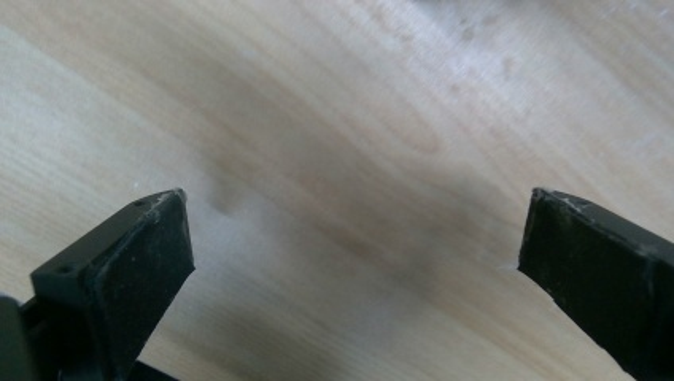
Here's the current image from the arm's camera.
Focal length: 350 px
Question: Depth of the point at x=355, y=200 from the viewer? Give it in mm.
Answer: The point at x=355, y=200 sits about 111 mm away.

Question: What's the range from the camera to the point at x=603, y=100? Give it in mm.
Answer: That's 103 mm.

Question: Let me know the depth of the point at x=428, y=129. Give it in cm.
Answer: Roughly 10.5 cm.

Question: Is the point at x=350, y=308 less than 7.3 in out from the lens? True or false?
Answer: True.

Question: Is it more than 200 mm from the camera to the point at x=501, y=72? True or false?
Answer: False.

